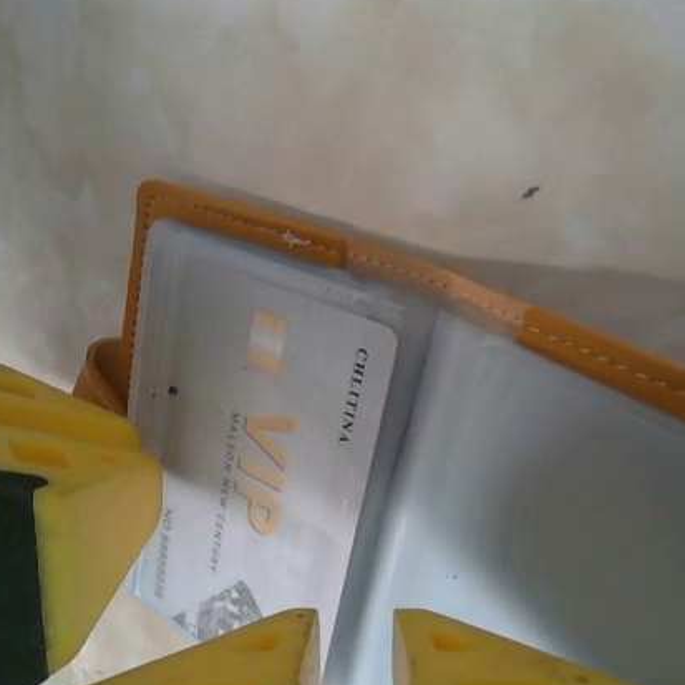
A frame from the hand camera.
### What distance lies between the card holder at pixel column 660, row 528 and the tips of the gripper?
My estimate: 4.7 centimetres.

### Which direction and how far sideways to align the fingertips with the white credit card?
Close to 1.9 centimetres left.

### The white credit card: still ahead of the fingertips after they advance 2.8 centimetres in the direction they face?
Yep.

### Identify whether the end effector should move up or down in the wrist image to point at the white credit card.
Camera frame says up.

